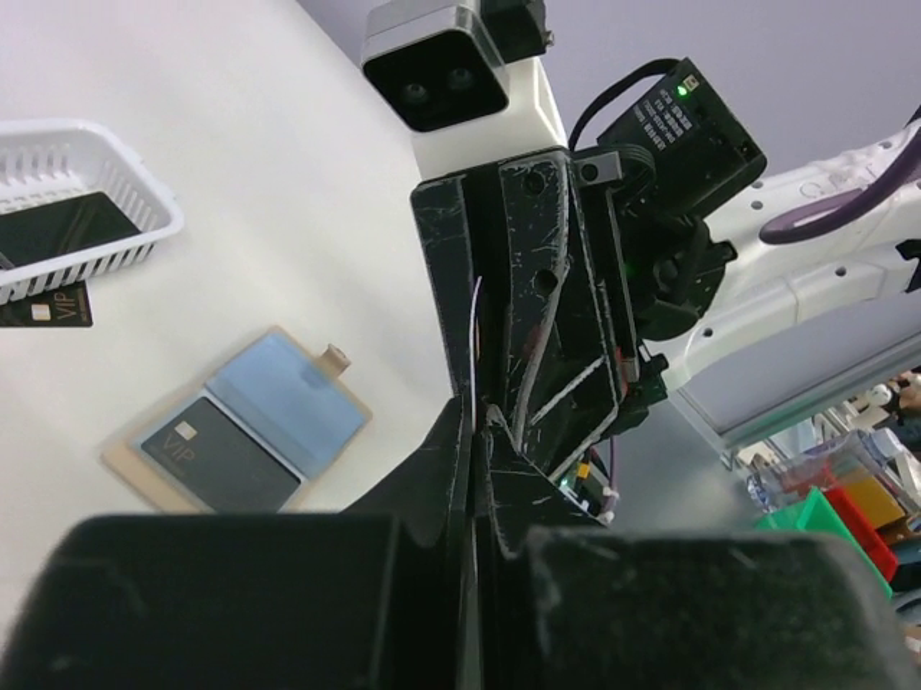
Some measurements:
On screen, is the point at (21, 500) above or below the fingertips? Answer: Below
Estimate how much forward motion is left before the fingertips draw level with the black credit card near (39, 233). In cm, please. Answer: ~19.7 cm
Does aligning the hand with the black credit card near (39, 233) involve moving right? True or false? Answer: False
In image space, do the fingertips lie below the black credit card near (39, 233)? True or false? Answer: True
